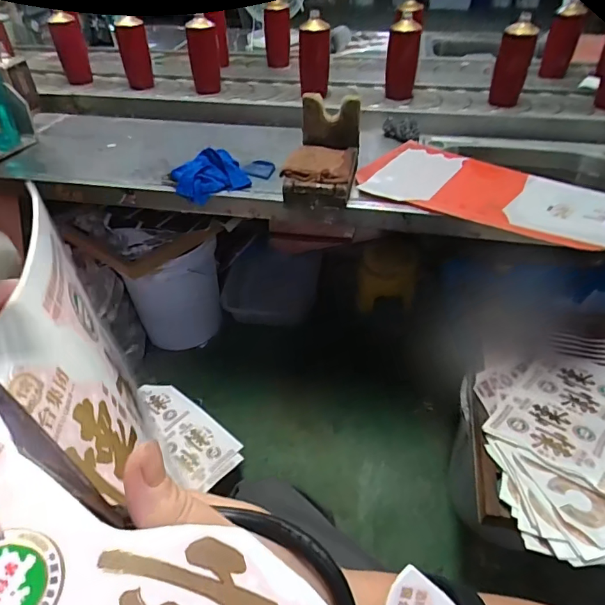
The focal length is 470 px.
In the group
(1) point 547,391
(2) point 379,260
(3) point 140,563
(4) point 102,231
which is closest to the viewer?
(3) point 140,563

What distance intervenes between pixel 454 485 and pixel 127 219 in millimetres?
1097

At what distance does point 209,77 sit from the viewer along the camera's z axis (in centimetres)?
129.0

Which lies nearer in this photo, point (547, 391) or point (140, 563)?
point (140, 563)

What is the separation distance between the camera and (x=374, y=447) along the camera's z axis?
1312 millimetres

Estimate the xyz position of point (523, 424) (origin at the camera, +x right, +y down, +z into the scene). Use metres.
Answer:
(0.392, 0.216, 0.826)

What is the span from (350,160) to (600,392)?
66.2cm

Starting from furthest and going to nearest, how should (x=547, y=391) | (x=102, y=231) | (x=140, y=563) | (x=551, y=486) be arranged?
(x=102, y=231), (x=547, y=391), (x=551, y=486), (x=140, y=563)

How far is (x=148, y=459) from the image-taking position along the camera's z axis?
165mm

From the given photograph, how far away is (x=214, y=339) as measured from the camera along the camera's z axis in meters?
1.569

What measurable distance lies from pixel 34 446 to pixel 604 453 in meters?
0.879

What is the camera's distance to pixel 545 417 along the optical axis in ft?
2.758

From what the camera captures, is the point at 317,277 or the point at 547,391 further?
the point at 317,277

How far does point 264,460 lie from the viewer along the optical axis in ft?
3.939

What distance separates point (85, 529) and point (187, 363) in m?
1.345

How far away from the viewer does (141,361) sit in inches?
56.89

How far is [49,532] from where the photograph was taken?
0.157 metres

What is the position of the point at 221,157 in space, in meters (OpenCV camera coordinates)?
(-0.161, -0.290, 0.929)

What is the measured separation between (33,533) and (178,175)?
82.9 cm

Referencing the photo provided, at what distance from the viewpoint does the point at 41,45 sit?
1771mm

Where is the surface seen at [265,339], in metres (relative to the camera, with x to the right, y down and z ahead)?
(-0.126, 0.126, 1.598)

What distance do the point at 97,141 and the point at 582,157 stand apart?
111.8 centimetres

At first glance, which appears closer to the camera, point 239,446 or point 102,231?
point 239,446
